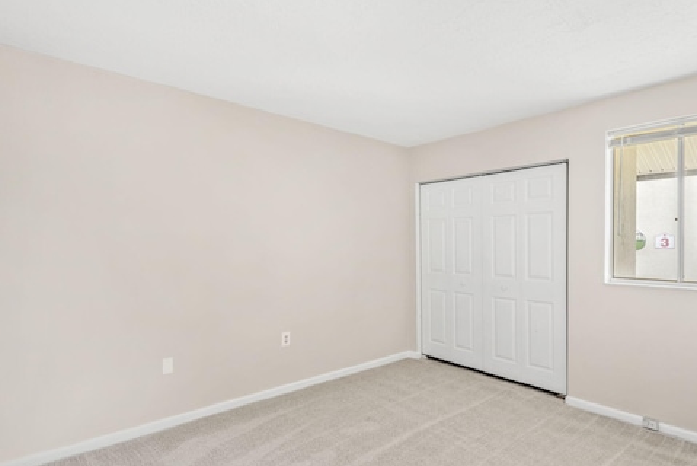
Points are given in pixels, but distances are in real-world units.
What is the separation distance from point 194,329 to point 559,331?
9.78 feet

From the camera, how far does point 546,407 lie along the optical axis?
120 inches

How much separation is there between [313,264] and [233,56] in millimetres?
1882

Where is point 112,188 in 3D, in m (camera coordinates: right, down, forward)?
(-1.54, -0.28, 2.75)

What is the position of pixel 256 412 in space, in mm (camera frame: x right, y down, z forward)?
(-705, 1406, 3066)

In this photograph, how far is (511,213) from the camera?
12.1ft

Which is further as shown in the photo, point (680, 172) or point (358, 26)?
point (680, 172)

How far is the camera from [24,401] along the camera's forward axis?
2.40 meters

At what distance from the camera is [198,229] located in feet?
10.1

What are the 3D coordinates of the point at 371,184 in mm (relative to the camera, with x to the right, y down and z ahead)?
(262, -507, 4285)

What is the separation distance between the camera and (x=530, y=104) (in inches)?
125

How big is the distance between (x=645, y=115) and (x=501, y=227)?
142 centimetres

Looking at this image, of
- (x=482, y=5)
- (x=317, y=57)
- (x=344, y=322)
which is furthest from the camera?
(x=344, y=322)

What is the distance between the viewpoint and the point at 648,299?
8.93 feet

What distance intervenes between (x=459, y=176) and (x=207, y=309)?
272 cm

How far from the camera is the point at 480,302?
3938mm

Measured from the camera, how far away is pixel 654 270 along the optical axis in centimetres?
280

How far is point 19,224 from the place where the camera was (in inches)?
96.3

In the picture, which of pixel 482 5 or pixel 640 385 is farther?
pixel 640 385

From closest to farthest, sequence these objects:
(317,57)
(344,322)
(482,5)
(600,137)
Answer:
(482,5), (317,57), (600,137), (344,322)

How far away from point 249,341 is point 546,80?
9.75 feet

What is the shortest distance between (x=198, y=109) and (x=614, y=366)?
3.70 m

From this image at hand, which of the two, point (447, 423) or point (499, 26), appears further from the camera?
point (447, 423)
